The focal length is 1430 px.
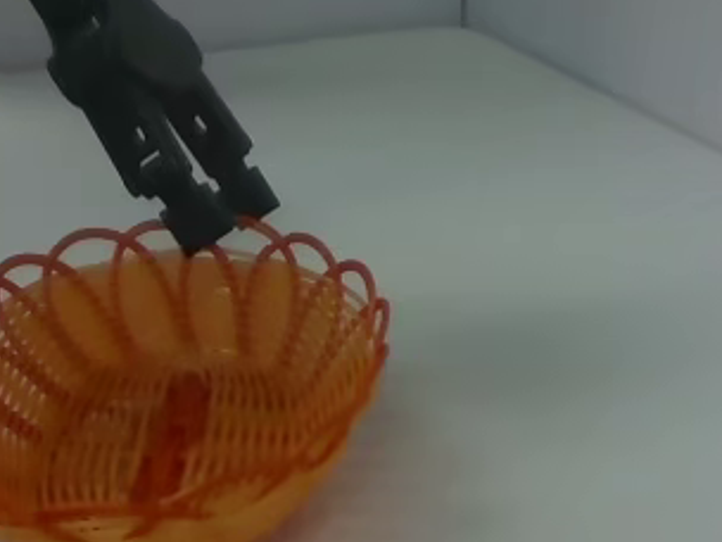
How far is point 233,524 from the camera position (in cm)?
37.3

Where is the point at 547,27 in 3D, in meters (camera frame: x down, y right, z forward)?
(-0.136, 0.104, 0.823)

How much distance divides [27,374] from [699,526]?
20.7cm

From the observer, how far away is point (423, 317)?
0.540 m

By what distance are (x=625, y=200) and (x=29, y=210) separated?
265 mm

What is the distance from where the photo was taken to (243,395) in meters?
0.443

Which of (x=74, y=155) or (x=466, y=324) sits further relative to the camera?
(x=74, y=155)

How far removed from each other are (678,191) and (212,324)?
273 millimetres

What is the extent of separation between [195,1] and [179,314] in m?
0.405

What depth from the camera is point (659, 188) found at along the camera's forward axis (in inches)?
26.18

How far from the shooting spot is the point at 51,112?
0.756 metres

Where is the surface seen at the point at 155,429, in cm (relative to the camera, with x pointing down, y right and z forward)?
(4.8, -6.2, 43.2)

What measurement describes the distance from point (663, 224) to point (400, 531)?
26.3 centimetres

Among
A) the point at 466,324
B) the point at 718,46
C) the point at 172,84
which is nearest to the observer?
the point at 172,84

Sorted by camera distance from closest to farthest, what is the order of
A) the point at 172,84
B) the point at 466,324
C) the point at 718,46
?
the point at 172,84 < the point at 466,324 < the point at 718,46

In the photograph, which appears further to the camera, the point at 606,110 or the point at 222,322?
the point at 606,110

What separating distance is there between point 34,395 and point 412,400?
12.6 cm

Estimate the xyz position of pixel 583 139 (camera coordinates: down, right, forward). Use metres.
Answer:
(-0.065, 0.111, 0.727)

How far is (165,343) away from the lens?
474mm

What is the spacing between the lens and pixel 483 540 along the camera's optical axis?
1.338ft

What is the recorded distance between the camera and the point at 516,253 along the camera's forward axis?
595mm

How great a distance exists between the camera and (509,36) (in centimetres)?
86.5

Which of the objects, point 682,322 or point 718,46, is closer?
point 682,322
